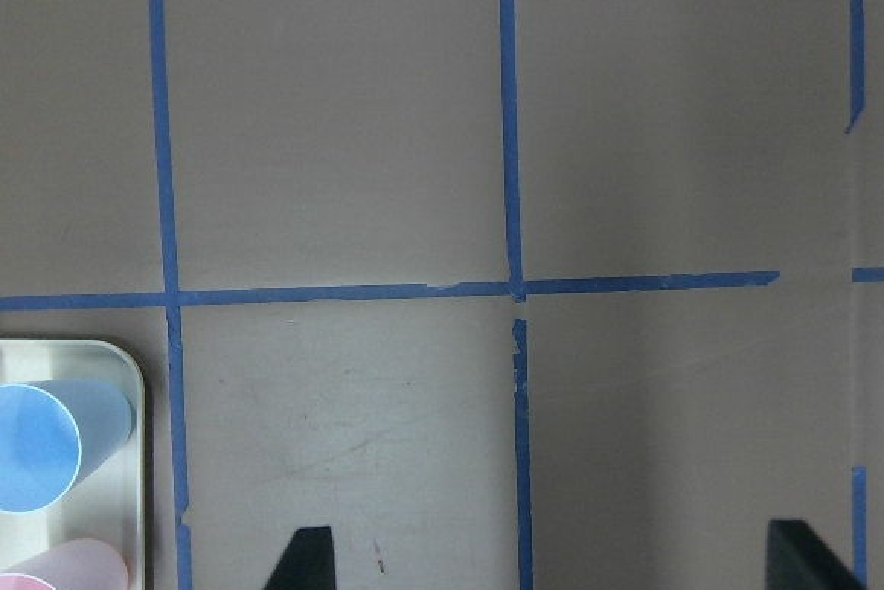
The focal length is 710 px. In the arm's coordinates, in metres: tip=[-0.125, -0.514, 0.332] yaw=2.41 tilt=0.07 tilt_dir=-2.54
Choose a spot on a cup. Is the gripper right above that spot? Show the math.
Cup: at (49, 456)
Going straight down, the gripper lands at: (502, 350)
Gap right in the picture ≈ -0.307 m
Gap up in the picture ≈ -0.065 m
Picture right, in the arm's axes = (cos(yaw), sin(yaw)) = (cos(2.41), sin(2.41)) = (-0.744, 0.668)
Picture up, in the arm's axes = (-sin(yaw), cos(yaw)) = (-0.668, -0.744)
Move = gap right × picture right + gap up × picture up = -0.307 × (-0.744, 0.668) + (-0.065) × (-0.668, -0.744) = (0.272, -0.157) m
Target = tip + move = (-0.125, -0.514) + (0.272, -0.157) = (0.147, -0.671) m
Length of the move = √(0.272² + (-0.157)²) = 0.314 m
Lined up (within 0.02 m)? 0.314 ≥ 0.02, so no
